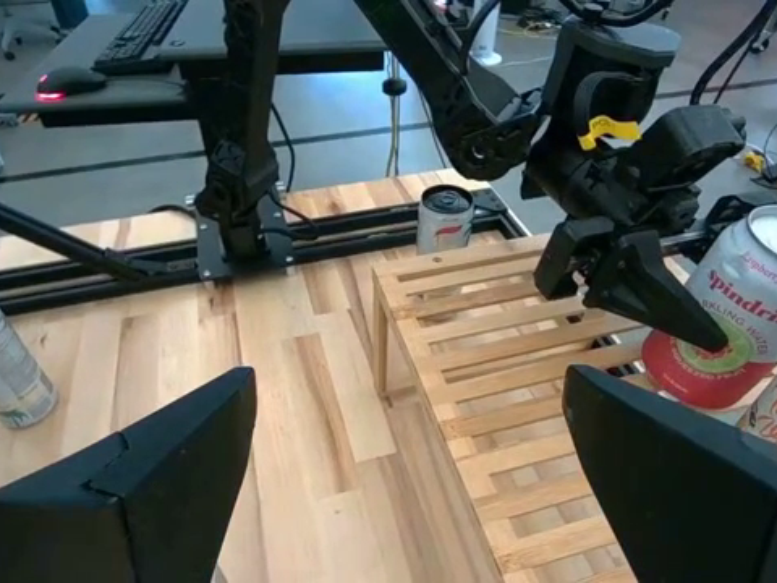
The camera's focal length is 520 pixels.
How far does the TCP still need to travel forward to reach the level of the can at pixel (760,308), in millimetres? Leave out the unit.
148
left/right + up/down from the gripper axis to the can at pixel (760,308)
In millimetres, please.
right: 190 and down: 42
